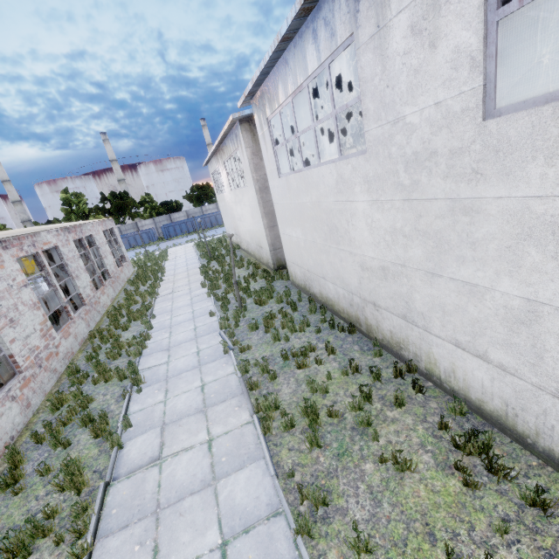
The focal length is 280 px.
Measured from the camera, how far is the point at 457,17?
3.47 meters

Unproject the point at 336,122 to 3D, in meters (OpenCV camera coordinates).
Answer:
(1.34, -3.66, 6.52)

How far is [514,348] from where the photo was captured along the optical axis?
410 cm

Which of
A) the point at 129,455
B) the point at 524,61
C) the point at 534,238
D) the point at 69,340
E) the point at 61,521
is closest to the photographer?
the point at 534,238

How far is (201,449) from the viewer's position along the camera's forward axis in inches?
228

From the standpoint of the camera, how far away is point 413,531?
3.79 m

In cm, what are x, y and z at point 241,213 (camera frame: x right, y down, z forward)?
(-269, -467, 1981)

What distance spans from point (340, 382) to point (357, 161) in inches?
201

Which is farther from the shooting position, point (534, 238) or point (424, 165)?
point (424, 165)

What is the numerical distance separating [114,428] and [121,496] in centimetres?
212

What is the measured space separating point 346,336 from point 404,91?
6202 mm

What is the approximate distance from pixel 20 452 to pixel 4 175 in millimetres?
87149

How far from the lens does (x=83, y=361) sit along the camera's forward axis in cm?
1082

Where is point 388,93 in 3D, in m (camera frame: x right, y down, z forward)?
(1.87, -3.19, 4.81)

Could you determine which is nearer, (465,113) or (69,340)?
(465,113)

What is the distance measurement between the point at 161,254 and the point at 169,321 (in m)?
19.0

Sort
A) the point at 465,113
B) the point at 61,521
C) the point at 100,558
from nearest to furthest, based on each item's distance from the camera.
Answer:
the point at 465,113 → the point at 100,558 → the point at 61,521

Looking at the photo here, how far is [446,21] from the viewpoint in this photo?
360cm

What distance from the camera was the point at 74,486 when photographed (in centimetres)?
532

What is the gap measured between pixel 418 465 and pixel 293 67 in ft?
30.5

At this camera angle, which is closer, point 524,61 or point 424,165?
point 424,165

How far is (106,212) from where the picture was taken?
52.5 metres

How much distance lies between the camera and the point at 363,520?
4027 millimetres
